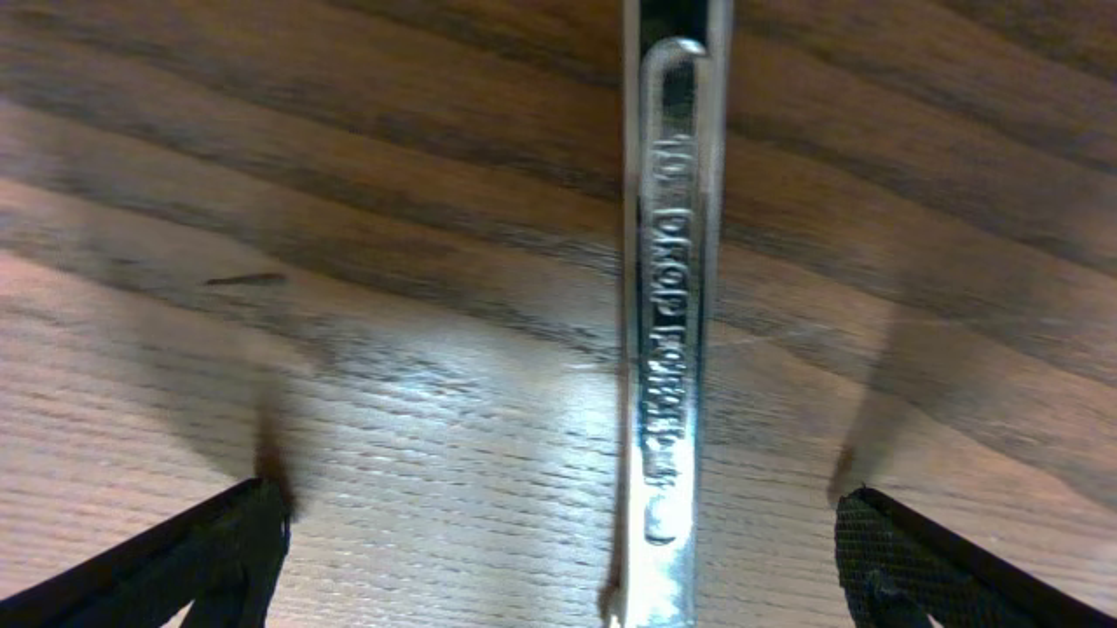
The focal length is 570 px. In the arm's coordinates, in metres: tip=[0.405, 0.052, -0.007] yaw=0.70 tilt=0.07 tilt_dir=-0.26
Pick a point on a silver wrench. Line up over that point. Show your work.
Silver wrench: pixel (676, 28)
Where the gripper would land: (556, 500)
Error right in the picture ≈ 0.012 m
Error up in the picture ≈ 0.073 m
Picture right, in the arm's axes = (cos(yaw), sin(yaw)) = (cos(0.70), sin(0.70)) = (0.765, 0.644)
Picture up, in the arm's axes = (-sin(yaw), cos(yaw)) = (-0.644, 0.765)
Move = error right × picture right + error up × picture up = 0.012 × (0.765, 0.644) + 0.073 × (-0.644, 0.765) = (-0.038, 0.064) m
Goal = tip + move = (0.405, 0.052) + (-0.038, 0.064) = (0.367, 0.116) m
Length of the move = √((-0.038)² + 0.064²) = 0.074 m
Lined up to begin with (within 0.02 m)? 0.074 ≥ 0.02, so no
